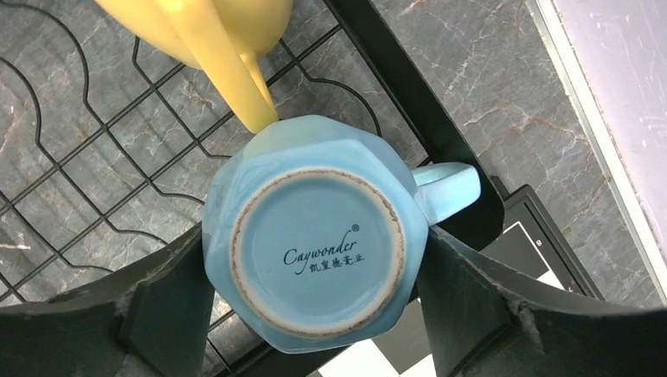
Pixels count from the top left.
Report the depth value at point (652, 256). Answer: Estimated at 30.6 centimetres.
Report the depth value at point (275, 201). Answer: Estimated at 9.5 centimetres.
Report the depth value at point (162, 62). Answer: Estimated at 21.5 centimetres.
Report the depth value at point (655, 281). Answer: Estimated at 26.1 centimetres.
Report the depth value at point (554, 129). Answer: Estimated at 24.0 centimetres.
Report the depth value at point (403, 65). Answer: Estimated at 16.8 centimetres.
